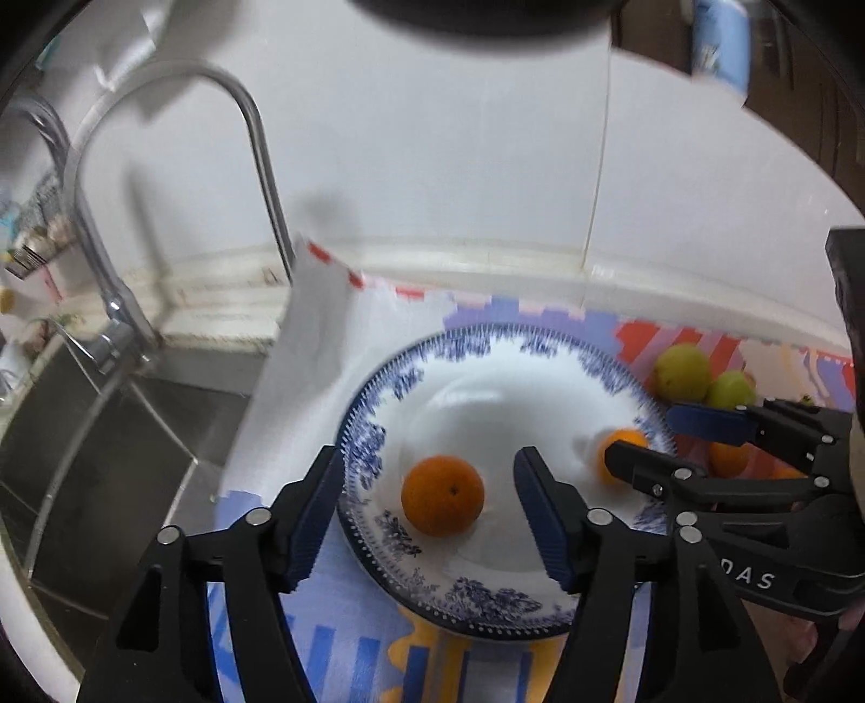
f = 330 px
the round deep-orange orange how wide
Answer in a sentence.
The width of the round deep-orange orange is 0.040 metres.
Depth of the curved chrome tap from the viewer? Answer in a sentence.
From where the picture was taken, the curved chrome tap is about 0.136 metres away.
